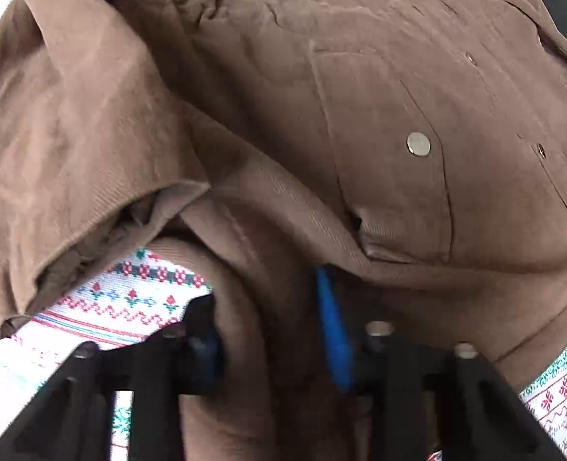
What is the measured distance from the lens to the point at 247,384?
0.268 ft

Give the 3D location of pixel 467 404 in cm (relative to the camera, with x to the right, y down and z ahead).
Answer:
(4.1, 4.0, 4.9)

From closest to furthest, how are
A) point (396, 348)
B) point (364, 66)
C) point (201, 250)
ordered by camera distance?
point (396, 348)
point (201, 250)
point (364, 66)

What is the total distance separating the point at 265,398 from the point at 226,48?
159 millimetres

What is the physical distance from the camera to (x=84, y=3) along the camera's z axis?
0.08 meters

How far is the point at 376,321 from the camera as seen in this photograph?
0.08m

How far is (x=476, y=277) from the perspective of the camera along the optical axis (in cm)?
10.6

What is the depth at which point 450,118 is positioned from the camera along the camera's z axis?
13.7 centimetres

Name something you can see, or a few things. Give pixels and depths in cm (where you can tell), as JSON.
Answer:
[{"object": "patterned bedspread", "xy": [131, 296]}, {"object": "brown jacket", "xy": [335, 98], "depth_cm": 13.2}]

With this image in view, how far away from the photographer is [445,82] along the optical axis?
0.460ft

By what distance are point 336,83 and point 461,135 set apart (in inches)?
2.93

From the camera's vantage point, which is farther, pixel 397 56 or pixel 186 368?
pixel 397 56

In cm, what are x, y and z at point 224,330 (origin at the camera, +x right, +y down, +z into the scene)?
(-1.7, 3.0, 8.3)

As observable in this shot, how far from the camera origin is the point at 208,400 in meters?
0.08

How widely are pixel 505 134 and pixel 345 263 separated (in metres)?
0.14

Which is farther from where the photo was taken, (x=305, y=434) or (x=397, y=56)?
(x=397, y=56)

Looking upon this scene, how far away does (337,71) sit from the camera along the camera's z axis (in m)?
0.14

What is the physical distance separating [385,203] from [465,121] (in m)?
0.08
